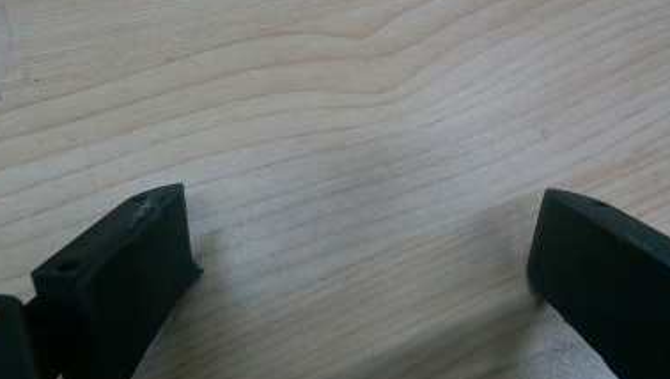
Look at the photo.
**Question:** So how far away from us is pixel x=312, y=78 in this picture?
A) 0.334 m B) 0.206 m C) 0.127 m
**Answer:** C)

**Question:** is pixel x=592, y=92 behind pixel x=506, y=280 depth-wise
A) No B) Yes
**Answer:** B)

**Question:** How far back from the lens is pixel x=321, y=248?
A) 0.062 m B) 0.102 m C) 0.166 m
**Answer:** B)

